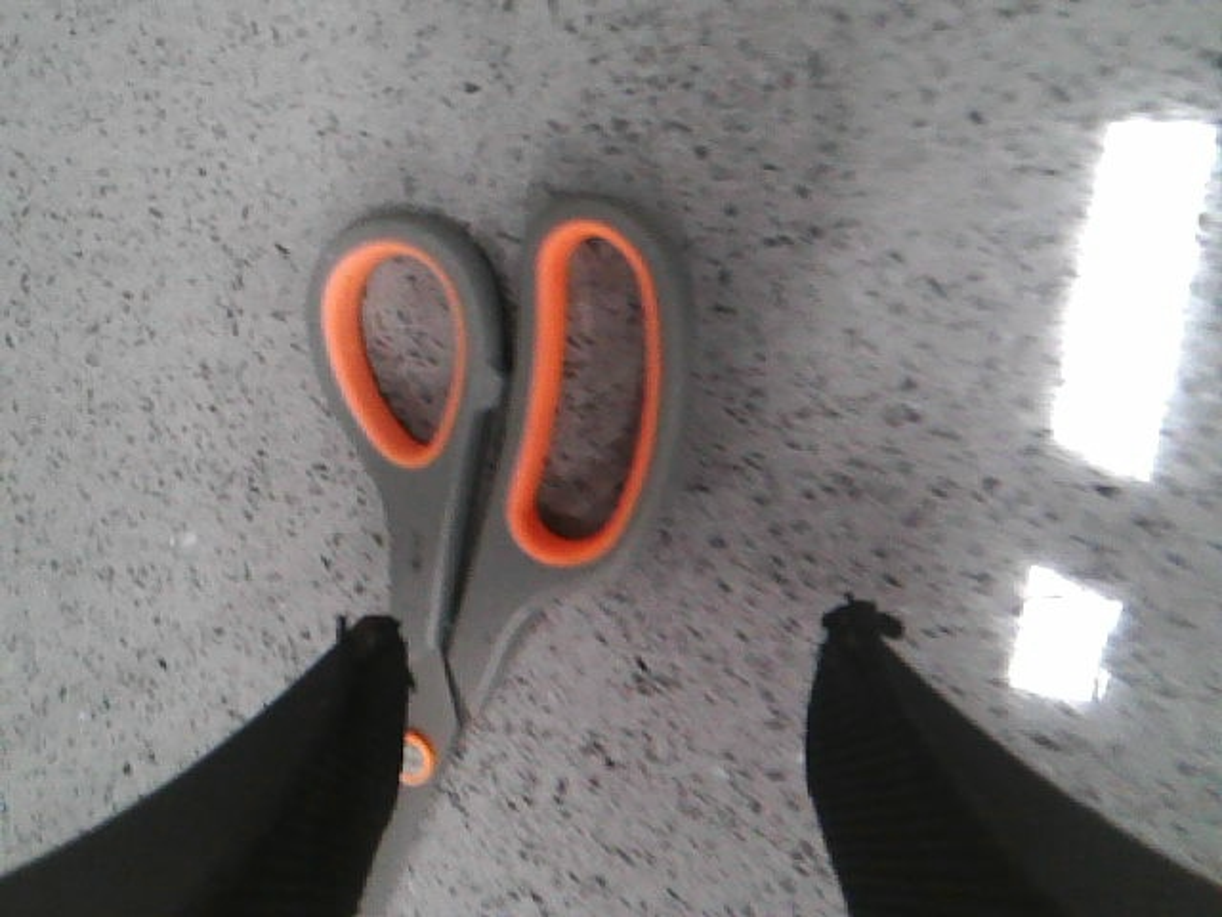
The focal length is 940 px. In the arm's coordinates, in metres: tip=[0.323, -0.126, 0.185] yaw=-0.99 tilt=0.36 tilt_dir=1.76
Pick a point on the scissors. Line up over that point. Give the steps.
Scissors: pixel (478, 554)
Where the gripper would land: (722, 521)
Gap right in the image ≈ -0.048 m
Gap up in the image ≈ -0.011 m
Image right, in the arm's axes = (cos(yaw), sin(yaw)) = (cos(-0.99), sin(-0.99)) = (0.549, -0.836)
Image up, in the arm's axes = (-sin(yaw), cos(yaw)) = (0.836, 0.549)
Move = gap right * image right + gap up * image up = -0.048 * (0.549, -0.836) + (-0.011) * (0.836, 0.549) = (-0.036, 0.034) m
New position = tip + move = (0.323, -0.126) + (-0.036, 0.034) = (0.287, -0.092) m
Length of the move = sqrt((-0.036)^2 + 0.034^2) = 0.050 m
Already lined up (within 0.02 m)? 0.050 >= 0.02, so no
